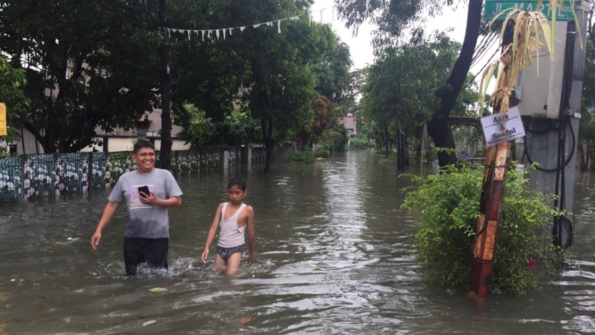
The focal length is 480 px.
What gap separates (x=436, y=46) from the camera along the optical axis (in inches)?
489

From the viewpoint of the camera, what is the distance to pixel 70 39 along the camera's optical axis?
12.8 meters

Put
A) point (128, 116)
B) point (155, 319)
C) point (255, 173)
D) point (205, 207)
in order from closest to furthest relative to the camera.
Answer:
point (155, 319) → point (205, 207) → point (128, 116) → point (255, 173)

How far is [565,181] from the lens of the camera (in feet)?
20.5

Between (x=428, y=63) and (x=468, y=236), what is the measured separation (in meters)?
9.79

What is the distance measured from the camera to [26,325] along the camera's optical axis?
416 centimetres

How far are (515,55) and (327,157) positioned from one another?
157ft

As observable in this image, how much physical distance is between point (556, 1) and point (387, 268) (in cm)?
384

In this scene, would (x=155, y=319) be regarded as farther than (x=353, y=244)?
No

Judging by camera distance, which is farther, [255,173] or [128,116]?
[255,173]

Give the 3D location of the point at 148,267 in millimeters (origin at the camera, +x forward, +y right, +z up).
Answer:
(5339, -1643, -1102)

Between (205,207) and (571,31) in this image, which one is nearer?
(571,31)

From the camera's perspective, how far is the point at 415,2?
11427mm

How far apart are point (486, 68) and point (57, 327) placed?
4.47m

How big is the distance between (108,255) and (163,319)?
3.05m

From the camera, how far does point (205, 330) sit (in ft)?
13.6

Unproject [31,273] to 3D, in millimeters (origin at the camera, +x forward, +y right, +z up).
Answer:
(5923, -3244, -1291)

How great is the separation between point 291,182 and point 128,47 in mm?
9610

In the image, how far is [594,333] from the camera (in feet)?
13.8

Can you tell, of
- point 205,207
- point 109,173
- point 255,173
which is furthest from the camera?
point 255,173

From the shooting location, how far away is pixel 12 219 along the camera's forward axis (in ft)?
31.6

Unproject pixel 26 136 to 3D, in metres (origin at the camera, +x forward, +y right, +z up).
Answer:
(23.56, -13.15, 1.48)

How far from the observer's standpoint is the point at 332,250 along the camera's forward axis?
7.68m
